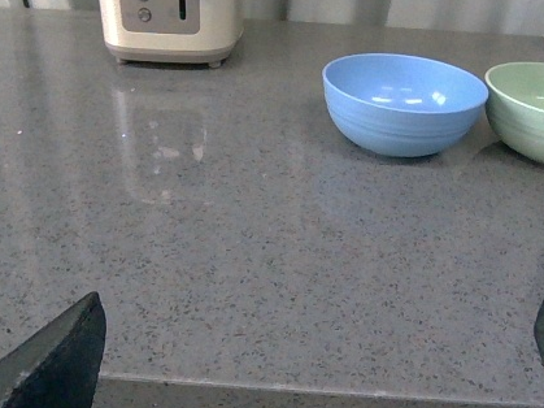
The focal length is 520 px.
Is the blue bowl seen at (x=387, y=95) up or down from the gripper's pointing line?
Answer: down
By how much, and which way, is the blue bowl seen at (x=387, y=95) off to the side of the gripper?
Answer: 10.2 centimetres to the right
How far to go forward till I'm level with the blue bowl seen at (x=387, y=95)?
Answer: 38.5 centimetres
